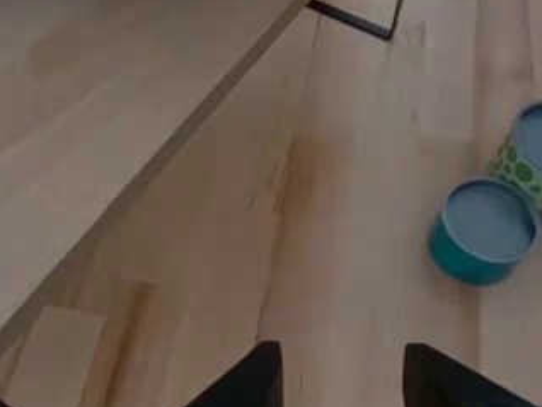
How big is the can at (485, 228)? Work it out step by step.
Actual size: about 7.3 cm
Edges: (453, 277), (513, 188)
Size in the image = sqrt((513 - 453)^2 + (277 - 188)^2) = 107 px
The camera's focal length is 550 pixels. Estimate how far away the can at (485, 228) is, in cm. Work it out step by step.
Distance from the camera = focal length * actual size / size in the image = 550 * 7.3 / 107 = 37.5 cm
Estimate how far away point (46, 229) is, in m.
0.190
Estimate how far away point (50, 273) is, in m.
0.188
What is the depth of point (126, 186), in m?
0.205
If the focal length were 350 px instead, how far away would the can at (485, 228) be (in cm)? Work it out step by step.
Distance from the camera = focal length * actual size / size in the image = 350 * 7.3 / 107 = 23.9 cm
